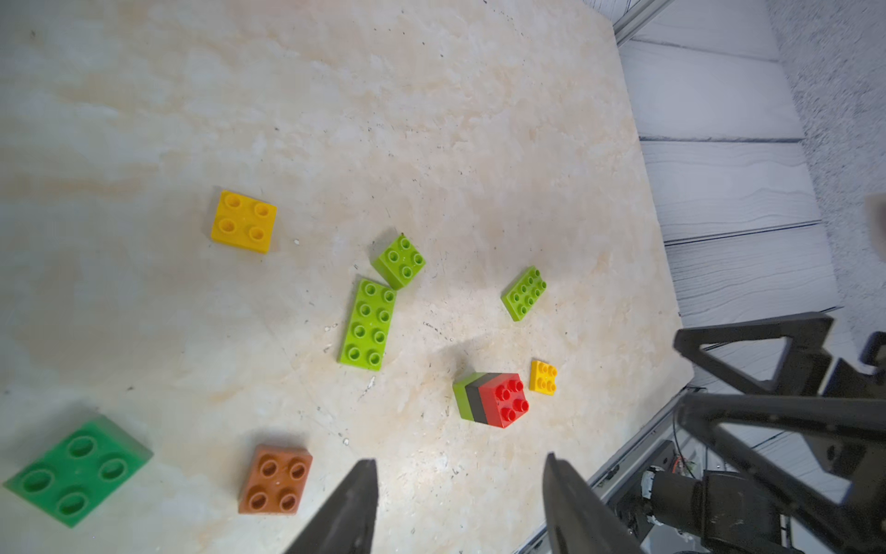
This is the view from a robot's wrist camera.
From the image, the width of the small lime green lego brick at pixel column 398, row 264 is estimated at thirty-five millimetres.
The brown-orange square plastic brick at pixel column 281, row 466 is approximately thirty-two millimetres in width.
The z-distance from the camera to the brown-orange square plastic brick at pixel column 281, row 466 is one hundred eighty-eight millimetres.
